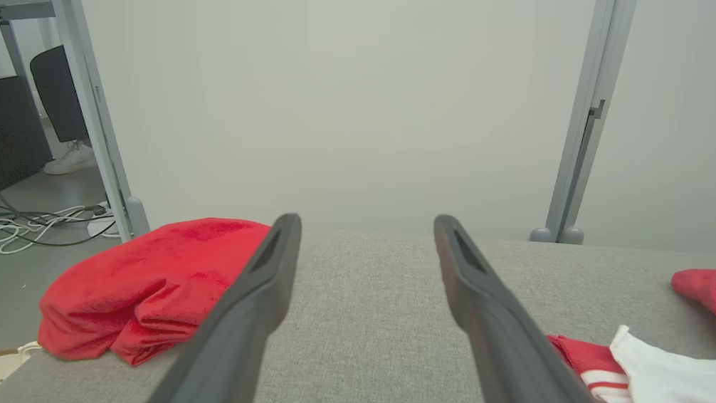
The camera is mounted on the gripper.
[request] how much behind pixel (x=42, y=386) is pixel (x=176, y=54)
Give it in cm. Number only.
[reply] 44.1
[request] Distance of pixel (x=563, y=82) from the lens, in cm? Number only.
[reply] 58.9
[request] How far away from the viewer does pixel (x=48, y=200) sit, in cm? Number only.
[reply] 147.5
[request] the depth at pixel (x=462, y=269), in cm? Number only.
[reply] 8.0
